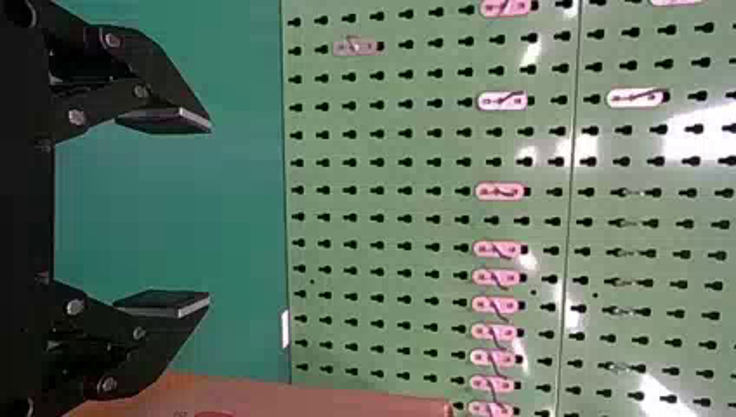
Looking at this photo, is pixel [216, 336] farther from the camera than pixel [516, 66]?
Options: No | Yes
Yes
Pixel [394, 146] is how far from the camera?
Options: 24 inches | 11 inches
24 inches
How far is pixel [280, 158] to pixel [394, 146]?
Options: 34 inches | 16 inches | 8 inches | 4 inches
8 inches
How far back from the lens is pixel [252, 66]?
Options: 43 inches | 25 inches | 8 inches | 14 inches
25 inches
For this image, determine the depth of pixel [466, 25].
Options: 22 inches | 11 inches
22 inches
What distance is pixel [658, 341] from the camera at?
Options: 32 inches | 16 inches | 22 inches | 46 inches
22 inches
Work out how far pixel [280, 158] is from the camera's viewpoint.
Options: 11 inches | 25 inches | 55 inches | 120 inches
25 inches
